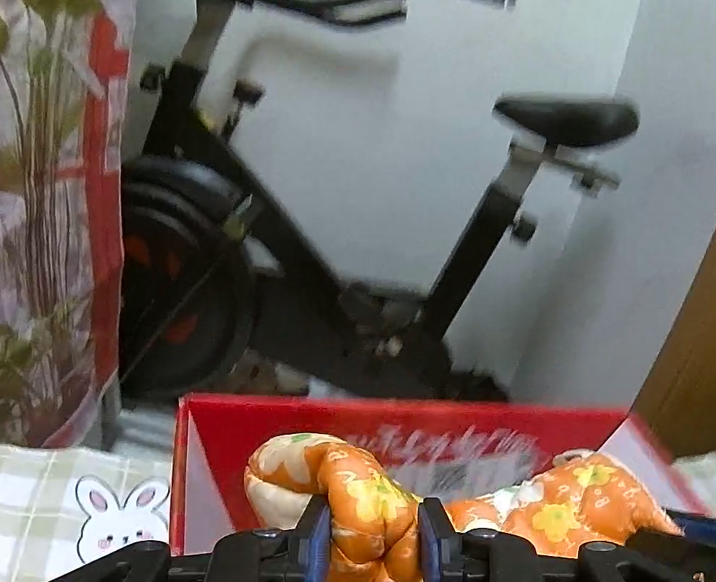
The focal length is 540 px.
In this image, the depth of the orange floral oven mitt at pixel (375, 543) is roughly 124 millimetres.
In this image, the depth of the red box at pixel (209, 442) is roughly 283 millimetres.
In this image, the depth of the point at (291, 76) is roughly 1100 millimetres.
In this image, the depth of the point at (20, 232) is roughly 571 millimetres.
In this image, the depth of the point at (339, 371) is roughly 1068 millimetres.
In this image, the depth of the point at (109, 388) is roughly 904 millimetres.
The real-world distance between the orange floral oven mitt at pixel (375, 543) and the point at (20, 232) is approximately 629 millimetres.
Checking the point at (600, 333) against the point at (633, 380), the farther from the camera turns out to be the point at (600, 333).
